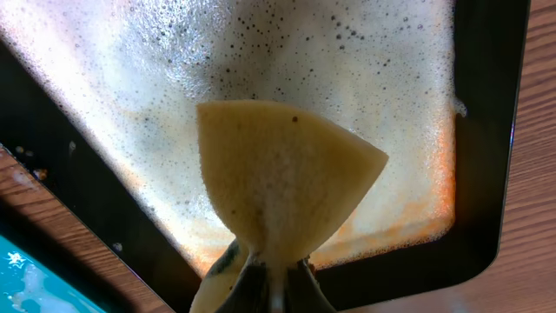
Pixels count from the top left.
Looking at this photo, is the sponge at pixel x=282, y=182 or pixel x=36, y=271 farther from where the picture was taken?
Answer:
pixel x=36, y=271
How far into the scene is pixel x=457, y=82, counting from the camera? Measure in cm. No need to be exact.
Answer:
13
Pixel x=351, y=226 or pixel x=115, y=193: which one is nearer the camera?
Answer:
pixel x=115, y=193
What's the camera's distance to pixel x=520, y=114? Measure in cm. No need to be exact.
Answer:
15
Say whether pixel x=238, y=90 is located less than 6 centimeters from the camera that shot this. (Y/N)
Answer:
N.
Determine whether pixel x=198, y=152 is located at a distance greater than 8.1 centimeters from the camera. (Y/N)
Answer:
Y.
